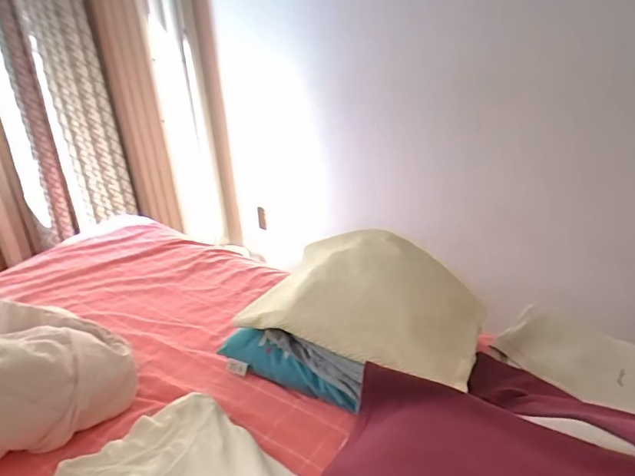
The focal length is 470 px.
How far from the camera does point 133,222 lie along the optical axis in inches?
67.20

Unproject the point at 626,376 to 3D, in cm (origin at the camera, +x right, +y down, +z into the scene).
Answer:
(47.2, 21.2, 72.3)

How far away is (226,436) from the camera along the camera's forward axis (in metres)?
0.69

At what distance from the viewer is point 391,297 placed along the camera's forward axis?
78.0 cm

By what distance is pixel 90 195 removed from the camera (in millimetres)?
2105

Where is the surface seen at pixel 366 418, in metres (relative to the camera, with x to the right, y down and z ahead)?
(0.064, 0.234, 0.612)

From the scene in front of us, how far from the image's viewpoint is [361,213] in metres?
1.48

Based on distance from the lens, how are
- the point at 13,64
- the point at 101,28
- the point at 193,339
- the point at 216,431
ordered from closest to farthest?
the point at 216,431
the point at 193,339
the point at 13,64
the point at 101,28

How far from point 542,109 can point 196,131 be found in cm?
139.1

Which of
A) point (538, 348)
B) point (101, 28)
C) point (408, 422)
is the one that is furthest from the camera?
point (101, 28)

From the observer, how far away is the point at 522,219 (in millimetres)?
1443

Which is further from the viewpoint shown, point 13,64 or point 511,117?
point 13,64

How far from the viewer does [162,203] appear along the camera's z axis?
2450 millimetres

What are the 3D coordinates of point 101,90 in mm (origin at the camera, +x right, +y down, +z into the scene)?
(-1011, -692, 2219)

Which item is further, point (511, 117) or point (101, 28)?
point (101, 28)

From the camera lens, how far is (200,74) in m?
1.95

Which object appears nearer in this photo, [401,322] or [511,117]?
[401,322]

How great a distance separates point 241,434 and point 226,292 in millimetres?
495

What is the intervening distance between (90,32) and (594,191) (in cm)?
210.2

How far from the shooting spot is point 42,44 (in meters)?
1.88

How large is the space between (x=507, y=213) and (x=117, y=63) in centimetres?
176.1

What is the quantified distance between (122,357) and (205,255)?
0.59 m

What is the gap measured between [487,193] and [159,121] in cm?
151.9
